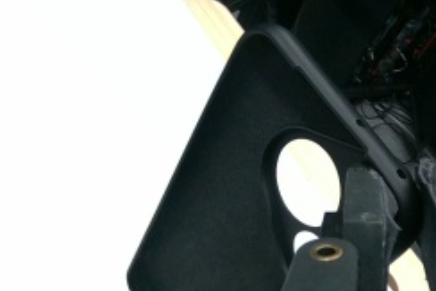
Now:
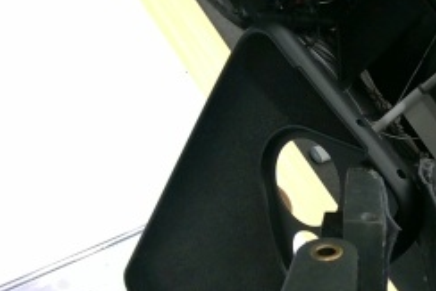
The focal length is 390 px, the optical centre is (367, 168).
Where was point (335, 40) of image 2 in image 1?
[409, 102]
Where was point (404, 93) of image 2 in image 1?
out of view
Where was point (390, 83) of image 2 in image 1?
out of view
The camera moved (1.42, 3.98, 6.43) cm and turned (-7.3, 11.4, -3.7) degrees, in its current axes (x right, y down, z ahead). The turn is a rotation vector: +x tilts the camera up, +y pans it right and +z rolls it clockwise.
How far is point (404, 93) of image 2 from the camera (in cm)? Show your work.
In image 1: out of view, so can't triangulate
Depth by eye: about 186.3 cm
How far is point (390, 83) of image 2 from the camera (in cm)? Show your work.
In image 1: out of view, so can't triangulate
Depth by eye: about 190.2 cm
